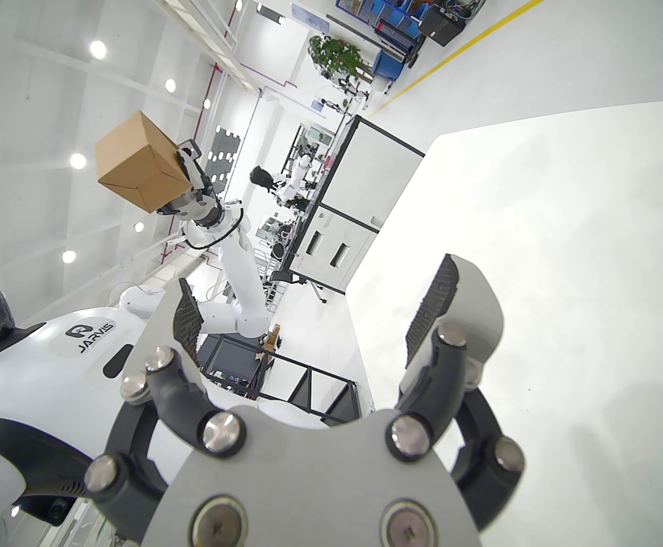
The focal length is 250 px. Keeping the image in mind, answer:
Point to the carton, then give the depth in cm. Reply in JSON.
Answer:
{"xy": [140, 161], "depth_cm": 29.0}

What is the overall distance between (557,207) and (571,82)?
4.854 feet

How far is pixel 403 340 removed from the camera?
19.82 inches

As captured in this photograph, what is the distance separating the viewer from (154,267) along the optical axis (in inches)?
225.52

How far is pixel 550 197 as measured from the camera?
1.061 ft

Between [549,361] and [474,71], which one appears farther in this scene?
[474,71]

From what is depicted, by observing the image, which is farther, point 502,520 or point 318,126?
point 318,126

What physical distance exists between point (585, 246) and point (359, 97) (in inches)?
250.58

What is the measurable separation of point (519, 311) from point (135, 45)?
197.98 inches

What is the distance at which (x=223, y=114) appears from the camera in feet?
18.710

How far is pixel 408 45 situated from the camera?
3995 millimetres

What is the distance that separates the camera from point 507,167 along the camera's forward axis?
42.4 centimetres

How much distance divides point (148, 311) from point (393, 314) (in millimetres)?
559

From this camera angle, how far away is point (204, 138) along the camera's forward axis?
564.9 cm

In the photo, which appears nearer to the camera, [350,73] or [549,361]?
[549,361]

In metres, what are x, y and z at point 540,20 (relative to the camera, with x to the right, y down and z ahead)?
(1.500, -1.664, 1.477)

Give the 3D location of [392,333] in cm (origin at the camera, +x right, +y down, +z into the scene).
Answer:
(15.1, 15.6, 54.4)

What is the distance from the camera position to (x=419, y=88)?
11.073ft
